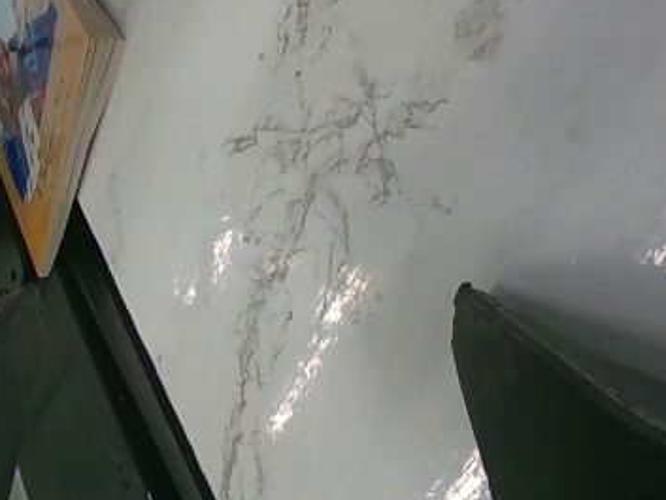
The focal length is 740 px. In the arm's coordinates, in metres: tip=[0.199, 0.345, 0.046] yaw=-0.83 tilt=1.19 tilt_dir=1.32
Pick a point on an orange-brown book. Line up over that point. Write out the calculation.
Orange-brown book: pixel (27, 63)
Where the gripper would land: (385, 295)
Gap right in the picture ~ -0.221 m
Gap up in the picture ~ 0.093 m
Picture right, in the arm's axes = (cos(yaw), sin(yaw)) = (cos(-0.83), sin(-0.83)) = (0.675, -0.738)
Picture up, in the arm's axes = (-sin(yaw), cos(yaw)) = (0.738, 0.675)
Move = gap right * picture right + gap up * picture up = -0.221 * (0.675, -0.738) + 0.093 * (0.738, 0.675) = (-0.081, 0.226) m
Goal = tip + move = (0.199, 0.345) + (-0.081, 0.226) = (0.118, 0.571) m
Distance to move = sqrt((-0.081)**2 + 0.226**2) = 0.240 m
Lined up before the move (within 0.02 m)? 0.240 >= 0.02, so no
